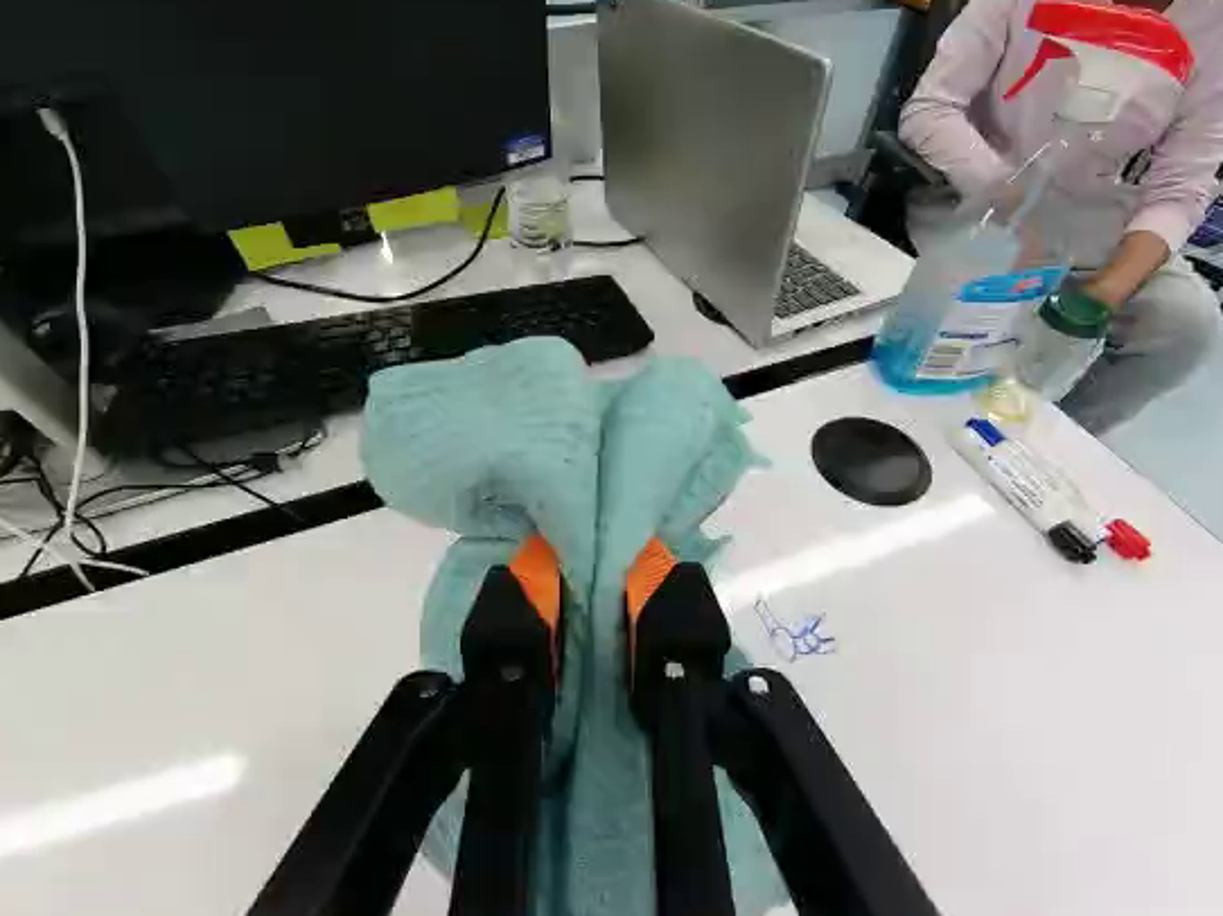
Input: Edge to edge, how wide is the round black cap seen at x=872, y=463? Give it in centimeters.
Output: 9.1 cm.
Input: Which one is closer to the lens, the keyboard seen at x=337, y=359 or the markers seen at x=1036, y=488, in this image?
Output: The markers.
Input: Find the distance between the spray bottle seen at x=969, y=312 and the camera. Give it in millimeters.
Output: 402 mm.
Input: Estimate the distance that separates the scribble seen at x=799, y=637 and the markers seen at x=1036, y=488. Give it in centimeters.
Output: 21.8 cm.
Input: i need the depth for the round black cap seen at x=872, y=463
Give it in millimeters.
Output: 422 mm.
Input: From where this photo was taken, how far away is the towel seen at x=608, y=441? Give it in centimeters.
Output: 14.9 cm.
